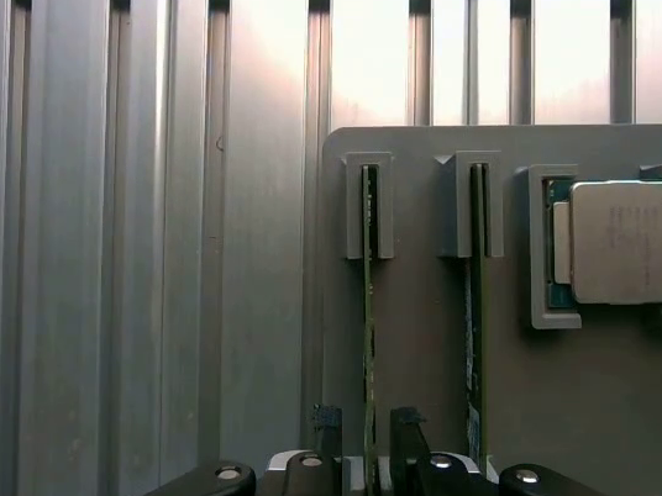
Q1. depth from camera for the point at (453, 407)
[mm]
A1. 179 millimeters

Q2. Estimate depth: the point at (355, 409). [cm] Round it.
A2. 18 centimeters

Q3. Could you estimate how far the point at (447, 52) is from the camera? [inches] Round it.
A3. 7 inches

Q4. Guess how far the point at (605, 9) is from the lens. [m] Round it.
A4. 0.19 meters

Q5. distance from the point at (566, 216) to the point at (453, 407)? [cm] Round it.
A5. 8 centimeters

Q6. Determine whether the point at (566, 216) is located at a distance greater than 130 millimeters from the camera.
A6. yes

